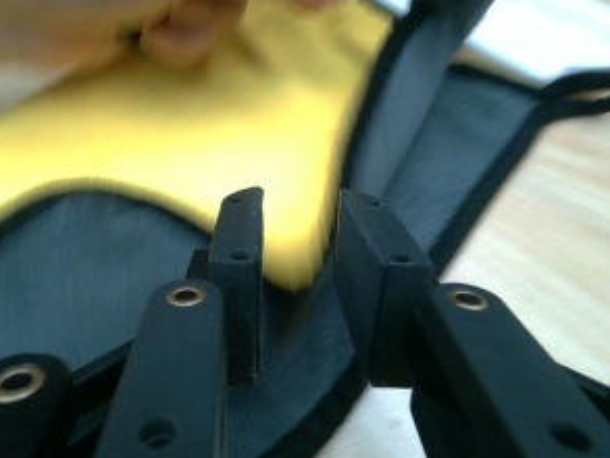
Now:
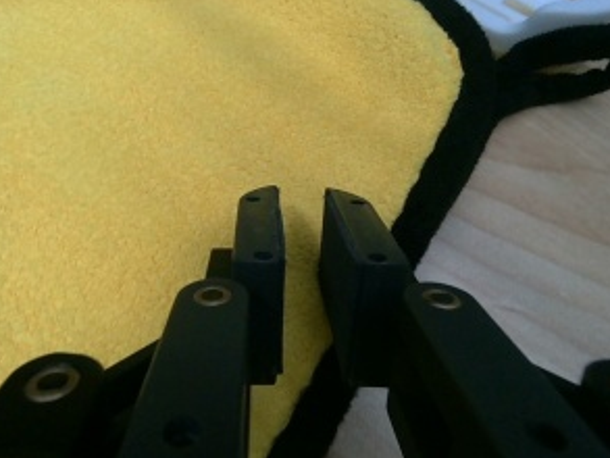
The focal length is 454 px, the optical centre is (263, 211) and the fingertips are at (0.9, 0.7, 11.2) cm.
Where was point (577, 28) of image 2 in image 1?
[591, 73]
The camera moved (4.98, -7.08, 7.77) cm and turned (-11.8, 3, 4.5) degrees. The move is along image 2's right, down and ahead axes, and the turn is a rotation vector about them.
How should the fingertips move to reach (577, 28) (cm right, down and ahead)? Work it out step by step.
Same point in image 1: (591, 73)
Lens distortion: small
Without the rotation = (591, 73) rotated by (11.8, -3, -4.5) degrees = (569, -57)
Disparity in y = -57 - 28 = -85 px
Pixels from centre = -57 - 211 = -268 px
Depth = (focal length × move down - pixels from centre × move ahead) / disparity = (454 × (-7.08) - (-268) × 7.77) / (-85) = (-3214.32 - (-2082.36)) / (-85) = -1131.96 / (-85) = 13.3 cm
Right of the camera ≈ 9.3 cm
Down from the camera ≈ -5.5 cm
Offset = (right, down, depth) - fingertips = (9.3, -5.5, 13.3) - (0.9, 0.7, 11.2) = (8.4, -6.2, 2.1) cm
Between the fingers? no
